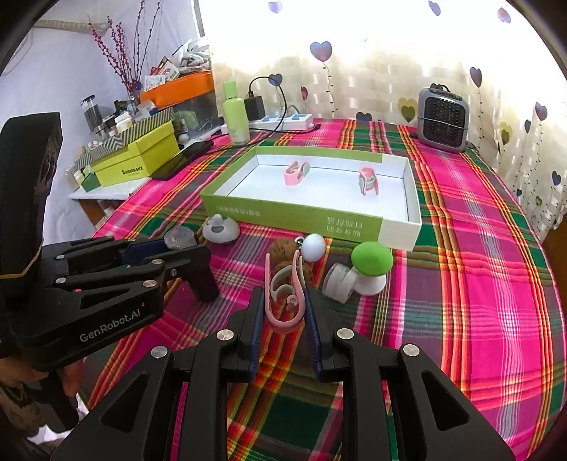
pixel [385, 308] depth from viewpoint:
15.2 cm
pixel [242, 249] depth from viewpoint:
22.2 cm
pixel [460, 245] depth from viewpoint:
17.7 cm
pixel [153, 222] depth from viewpoint:
29.1 cm
pixel [153, 175] depth from viewpoint:
41.6 cm
pixel [259, 192] depth from viewpoint:
29.4 cm
